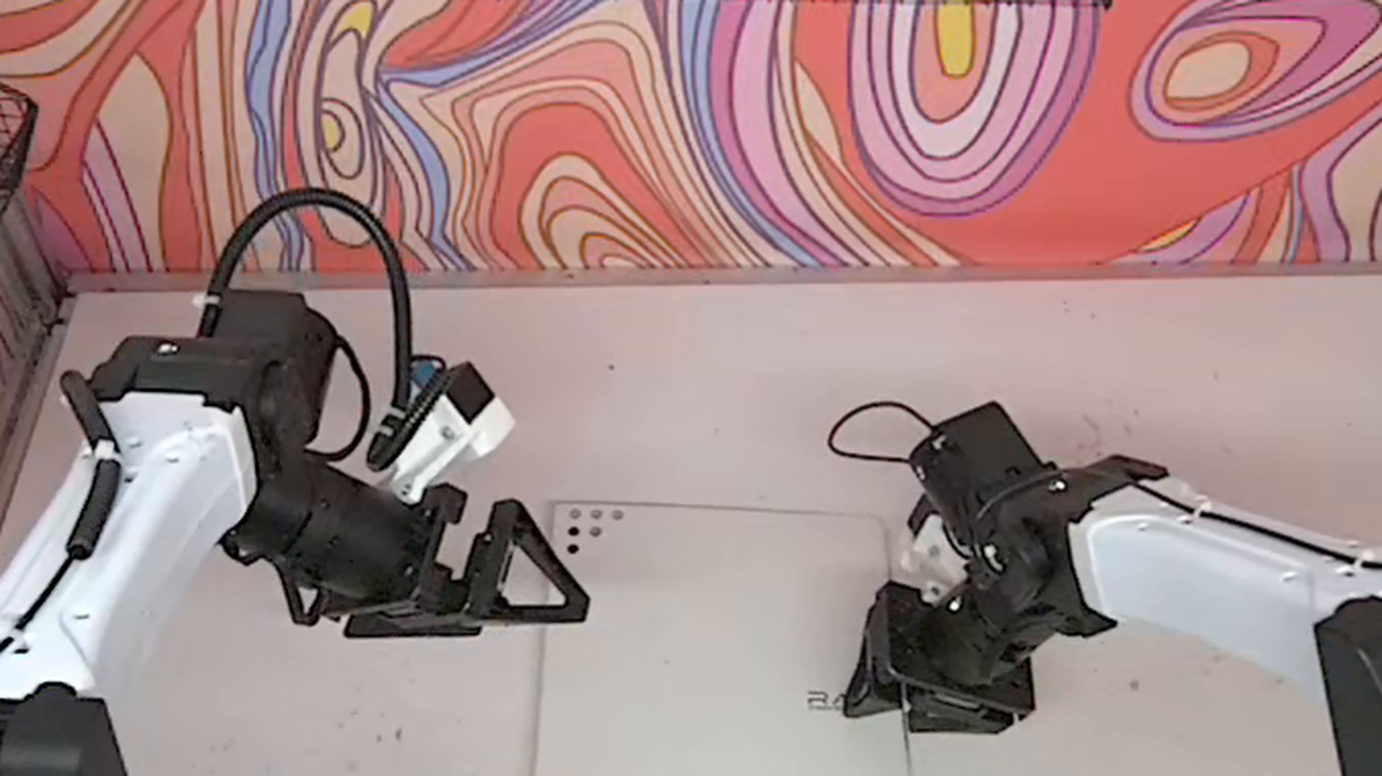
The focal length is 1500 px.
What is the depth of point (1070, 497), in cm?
74.7
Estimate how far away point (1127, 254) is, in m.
1.27
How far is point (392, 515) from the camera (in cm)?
76.8
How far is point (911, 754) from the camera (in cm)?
95.6
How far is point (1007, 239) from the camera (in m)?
1.26
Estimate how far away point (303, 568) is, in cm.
74.8
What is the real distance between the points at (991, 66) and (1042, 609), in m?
0.50
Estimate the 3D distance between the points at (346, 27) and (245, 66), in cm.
8.8
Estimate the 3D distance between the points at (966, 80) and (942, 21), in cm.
5.7
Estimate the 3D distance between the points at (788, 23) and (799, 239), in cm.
21.1
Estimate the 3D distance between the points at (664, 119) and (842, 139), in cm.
14.2
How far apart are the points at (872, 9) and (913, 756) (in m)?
0.54
